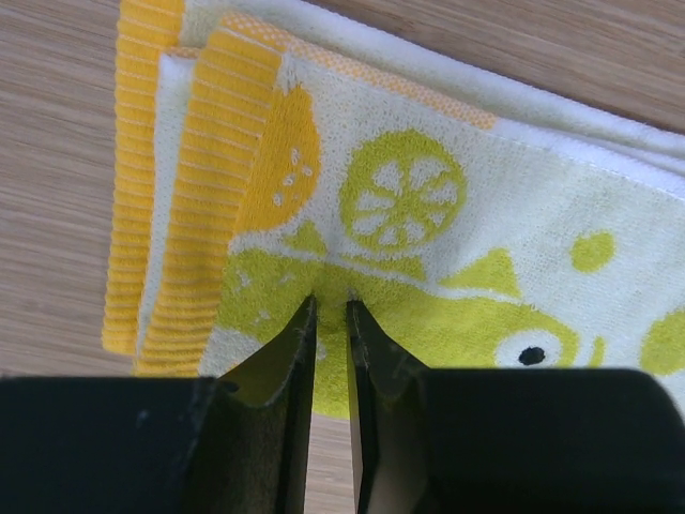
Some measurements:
Q1. Can you measure pixel (582,323) to pixel (428,307), in centimetres? Roughly is fine. Digits only.
A1. 6

Q2. Kindly provide the distance between pixel (124,290) and pixel (120,24). Report lengths in centimetres. Roughly is fine. Digits only.
A2. 9

Q3. Please give distance of pixel (641,61) from pixel (546,247). Report lengths in centimetres. Roughly is fine. Digits only.
A3. 6

Q4. For pixel (428,307) and pixel (120,24), which is farther from the camera?
A4. pixel (428,307)

